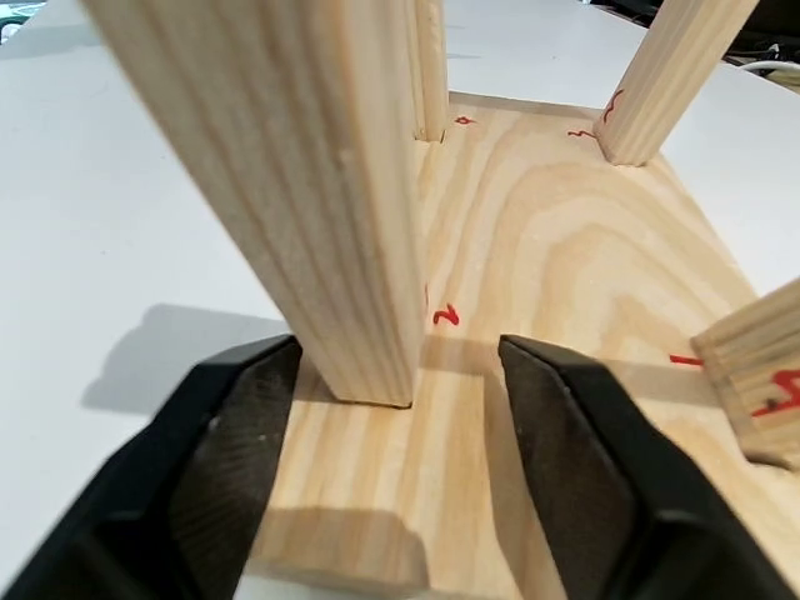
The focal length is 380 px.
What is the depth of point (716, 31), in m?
0.144
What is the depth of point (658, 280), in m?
0.134
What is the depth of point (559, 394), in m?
0.068
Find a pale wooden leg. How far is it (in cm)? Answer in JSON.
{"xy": [693, 31], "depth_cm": 14.6}
